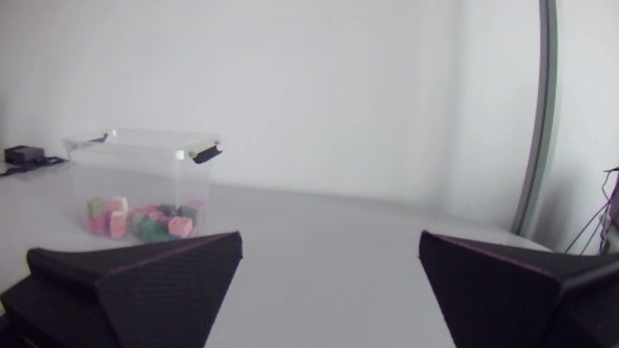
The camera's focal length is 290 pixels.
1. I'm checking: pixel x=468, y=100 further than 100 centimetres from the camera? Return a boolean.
false
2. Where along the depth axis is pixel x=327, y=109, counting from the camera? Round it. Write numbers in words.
seventy-seven centimetres
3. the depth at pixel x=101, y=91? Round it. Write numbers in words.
seventy-eight centimetres
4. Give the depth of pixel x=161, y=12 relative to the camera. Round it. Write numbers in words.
seventy-one centimetres
